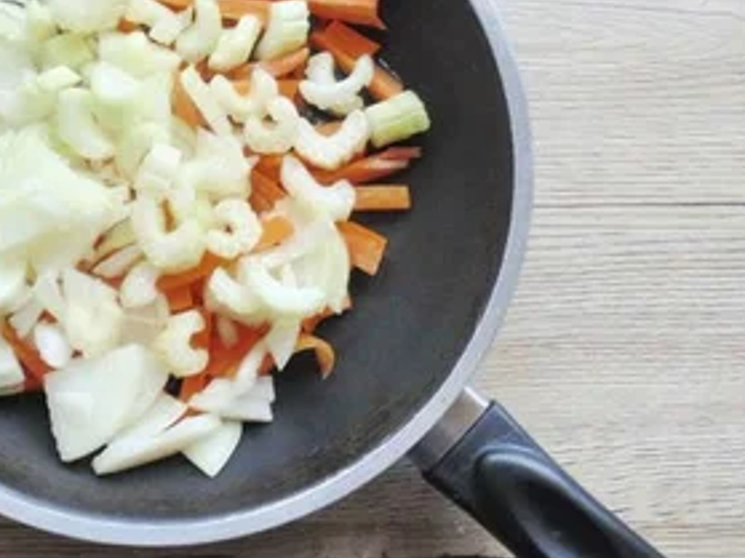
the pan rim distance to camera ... 27.5 inches
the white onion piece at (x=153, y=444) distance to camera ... 28.5 inches
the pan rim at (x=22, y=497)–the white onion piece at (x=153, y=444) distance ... 1.9 inches
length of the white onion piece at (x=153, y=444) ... 1.7 inches
